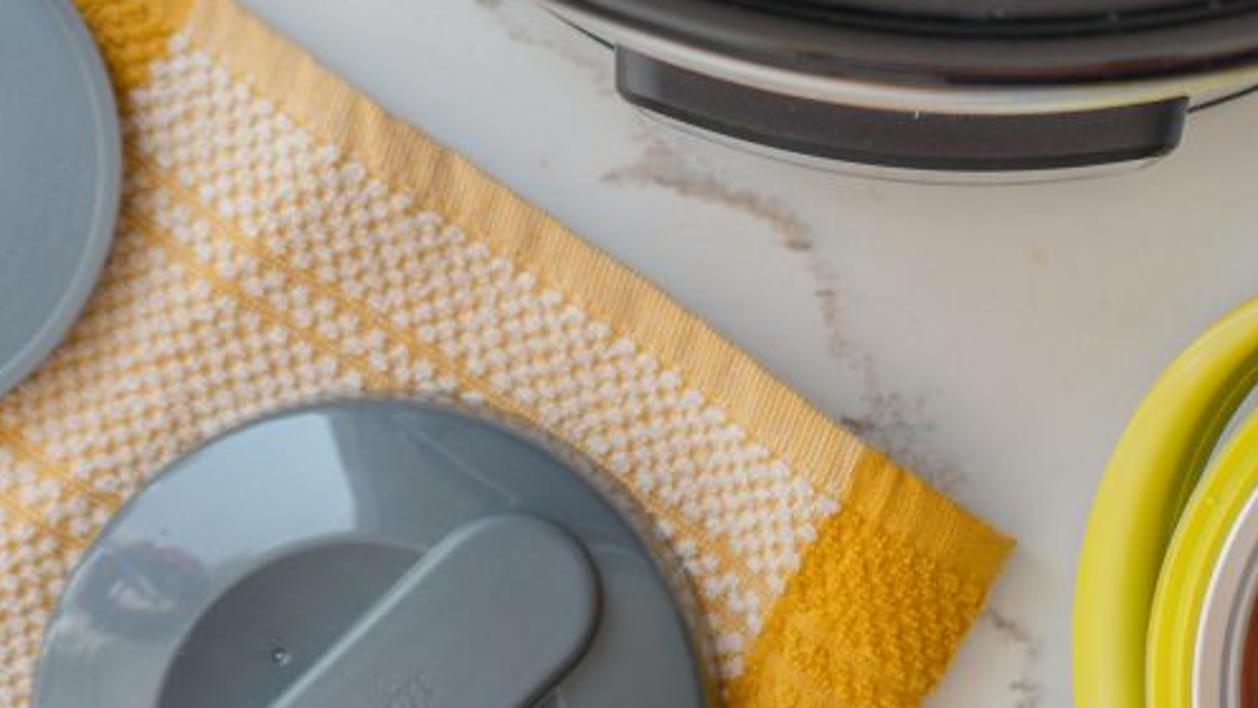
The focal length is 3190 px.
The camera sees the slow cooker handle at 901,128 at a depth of 54.9 cm.
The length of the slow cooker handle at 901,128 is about 9.7 cm.
